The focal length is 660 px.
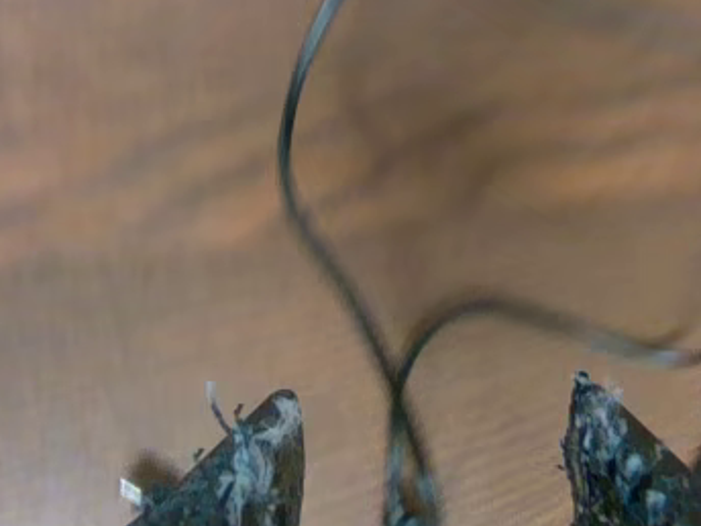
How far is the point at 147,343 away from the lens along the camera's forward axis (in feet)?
0.769

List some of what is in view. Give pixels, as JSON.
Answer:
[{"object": "black cable", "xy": [286, 155]}]

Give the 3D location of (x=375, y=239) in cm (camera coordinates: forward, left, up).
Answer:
(24.7, -1.0, 0.9)

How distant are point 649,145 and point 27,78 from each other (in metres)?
0.242

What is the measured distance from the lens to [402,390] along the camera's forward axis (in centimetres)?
23.7

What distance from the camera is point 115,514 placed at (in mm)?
224

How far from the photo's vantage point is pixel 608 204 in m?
0.256

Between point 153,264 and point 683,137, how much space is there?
21.8 centimetres

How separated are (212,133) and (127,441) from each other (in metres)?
0.110

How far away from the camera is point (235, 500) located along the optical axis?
0.070 meters

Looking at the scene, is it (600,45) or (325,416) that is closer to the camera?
(325,416)

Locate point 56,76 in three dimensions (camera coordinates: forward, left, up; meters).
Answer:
(0.249, 0.106, 0.068)

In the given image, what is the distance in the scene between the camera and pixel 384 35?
262mm

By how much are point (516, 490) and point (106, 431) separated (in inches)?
5.53

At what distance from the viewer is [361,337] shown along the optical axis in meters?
0.240

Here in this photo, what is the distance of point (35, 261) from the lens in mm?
236

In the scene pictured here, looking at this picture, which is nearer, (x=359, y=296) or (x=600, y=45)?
(x=359, y=296)
